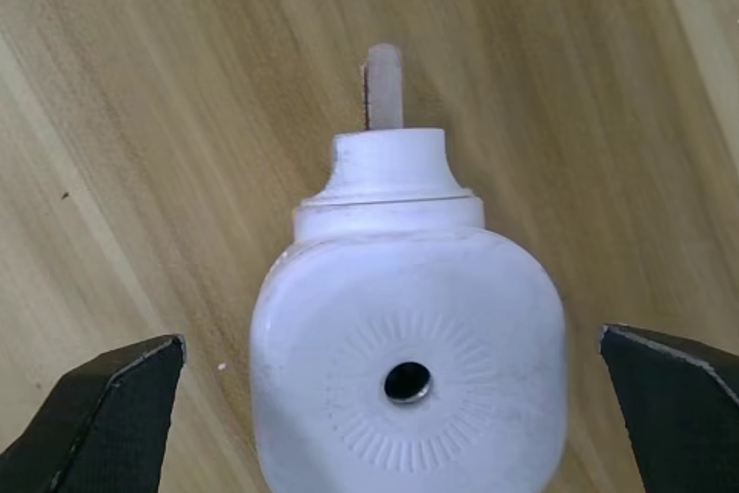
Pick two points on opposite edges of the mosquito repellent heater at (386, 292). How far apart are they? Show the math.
Real size: about 4.5 cm
Edge pixels: (260, 297), (552, 287)
Apparent size = sqrt((552 - 260)^2 + (297 - 287)^2) = 292 px
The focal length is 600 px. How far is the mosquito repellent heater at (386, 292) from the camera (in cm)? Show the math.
Distance from the camera = focal length * real size / apparent size = 600 * 4.5 / 292 = 9.2 cm
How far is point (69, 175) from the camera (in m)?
0.12
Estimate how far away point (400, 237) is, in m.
0.09
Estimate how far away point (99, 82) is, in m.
0.12
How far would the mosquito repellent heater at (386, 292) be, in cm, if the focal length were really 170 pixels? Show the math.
Distance from the camera = focal length * real size / apparent size = 170 * 4.5 / 292 = 2.6 cm
